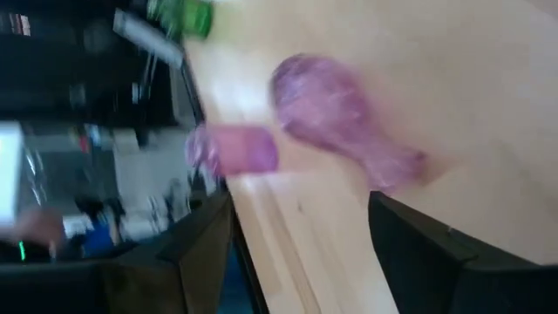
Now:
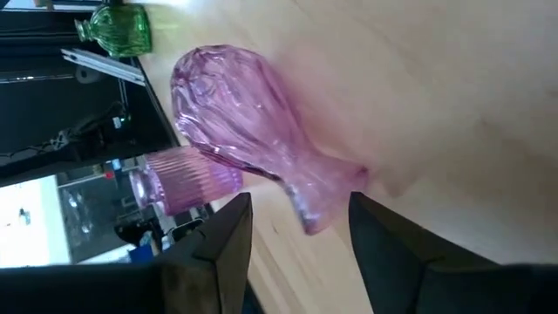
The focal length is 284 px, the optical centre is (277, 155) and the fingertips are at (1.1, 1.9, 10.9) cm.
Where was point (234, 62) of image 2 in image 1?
[330, 73]
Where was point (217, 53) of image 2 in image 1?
[314, 64]
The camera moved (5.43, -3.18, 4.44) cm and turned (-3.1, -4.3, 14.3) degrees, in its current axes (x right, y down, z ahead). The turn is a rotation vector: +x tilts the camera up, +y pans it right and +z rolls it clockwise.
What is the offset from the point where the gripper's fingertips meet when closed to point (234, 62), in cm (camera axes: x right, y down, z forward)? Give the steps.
In image 1: (330, 73)
Lens distortion: small
Without the rotation = (330, 73) rotated by (3.1, 4.3, -14.3) degrees = (329, 41)
Shift in x = 329 - 234 = 95 px
Pixels from centre = 329 - 277 = 52 px
Depth = (focal length × move right - pixels from centre × move ahead) / shift = (284 × 5.43 - 52 × 4.44) / 95 = (1542.12 - 230.88) / 95 = 1311.24 / 95 = 13.8 cm
Right of the camera = (x - centre x) × depth / focal length = (234 - 277) × 13.8 / 284 = -2.1 cm
Down from the camera = (y - centre y) × depth / focal length = (62 - 155) × 13.8 / 284 = -4.5 cm
Offset = (right, down, depth) - fingertips = (-2.1, -4.5, 13.8) - (1.1, 1.9, 10.9) = (-3.2, -6.4, 2.9) cm
Would closing now pinch that exact spot? no
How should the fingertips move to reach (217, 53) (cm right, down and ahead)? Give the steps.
In image 1: (314, 64)
Lens distortion: small
Without the rotation = (314, 64) rotated by (3.1, 4.3, -14.3) degrees = (310, 37)
Shift in x = 310 - 217 = 93 px
Pixels from centre = 310 - 277 = 33 px
Depth = (focal length × move right - pixels from centre × move ahead) / shift = (284 × 5.43 - 33 × 4.44) / 93 = (1542.12 - 146.52) / 93 = 1395.6 / 93 = 15.0 cm
Right of the camera = (x - centre x) × depth / focal length = (217 - 277) × 15.0 / 284 = -3.2 cm
Down from the camera = (y - centre y) × depth / focal length = (53 - 155) × 15.0 / 284 = -5.4 cm
Offset = (right, down, depth) - fingertips = (-3.2, -5.4, 15.0) - (1.1, 1.9, 10.9) = (-4.3, -7.3, 4.1) cm
Would closing now pinch that exact spot? no
